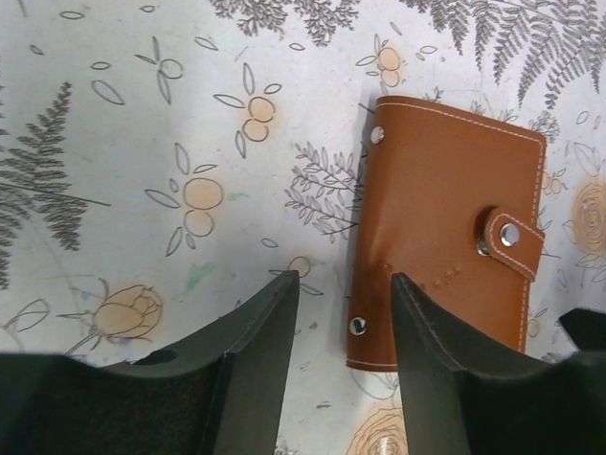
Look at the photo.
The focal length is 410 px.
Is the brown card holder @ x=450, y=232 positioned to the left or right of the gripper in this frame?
Right!
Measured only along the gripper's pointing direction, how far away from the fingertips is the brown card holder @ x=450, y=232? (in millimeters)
I'd say 20 millimeters.
